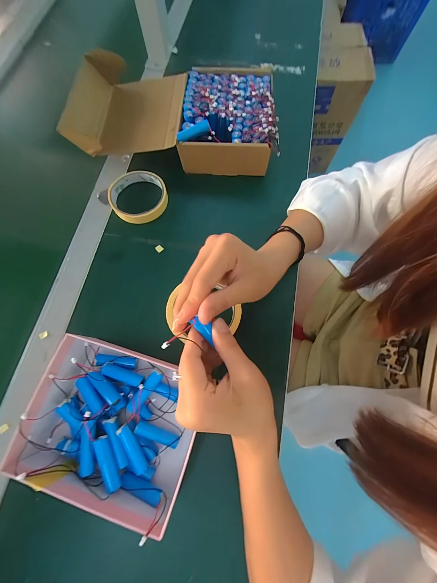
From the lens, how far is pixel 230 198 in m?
0.393

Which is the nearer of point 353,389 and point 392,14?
point 353,389

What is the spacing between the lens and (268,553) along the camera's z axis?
7.33 inches

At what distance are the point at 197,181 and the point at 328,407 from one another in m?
0.431

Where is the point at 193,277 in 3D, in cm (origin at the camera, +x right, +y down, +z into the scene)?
(-2.1, -1.2, 19.6)

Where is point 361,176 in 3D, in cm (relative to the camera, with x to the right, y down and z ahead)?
(18.6, -14.9, 29.5)

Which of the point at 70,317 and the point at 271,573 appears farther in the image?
the point at 70,317

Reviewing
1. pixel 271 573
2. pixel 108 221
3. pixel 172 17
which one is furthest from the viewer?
pixel 172 17

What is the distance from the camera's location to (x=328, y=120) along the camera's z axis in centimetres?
99.0

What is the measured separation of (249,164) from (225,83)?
0.450 ft

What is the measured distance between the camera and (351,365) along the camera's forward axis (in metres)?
0.356

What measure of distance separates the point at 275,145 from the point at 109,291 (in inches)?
12.41

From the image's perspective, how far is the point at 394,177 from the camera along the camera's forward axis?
10.24 inches

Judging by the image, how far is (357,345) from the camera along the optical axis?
1.211ft

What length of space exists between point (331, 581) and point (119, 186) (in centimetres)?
51.0

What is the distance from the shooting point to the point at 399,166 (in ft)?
0.840

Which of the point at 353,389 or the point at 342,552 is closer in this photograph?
the point at 353,389

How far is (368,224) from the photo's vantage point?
30.0 centimetres

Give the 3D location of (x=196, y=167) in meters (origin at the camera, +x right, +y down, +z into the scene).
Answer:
(-0.035, -0.197, 0.362)

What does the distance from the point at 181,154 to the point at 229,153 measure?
72 mm

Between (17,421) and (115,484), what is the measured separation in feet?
0.487

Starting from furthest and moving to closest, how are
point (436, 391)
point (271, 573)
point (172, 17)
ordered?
point (172, 17), point (436, 391), point (271, 573)

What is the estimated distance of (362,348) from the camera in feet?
1.191
